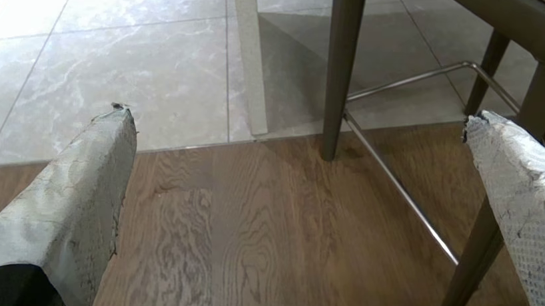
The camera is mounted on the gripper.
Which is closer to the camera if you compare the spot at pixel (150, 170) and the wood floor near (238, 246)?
Pretty sure it's the wood floor near (238, 246).

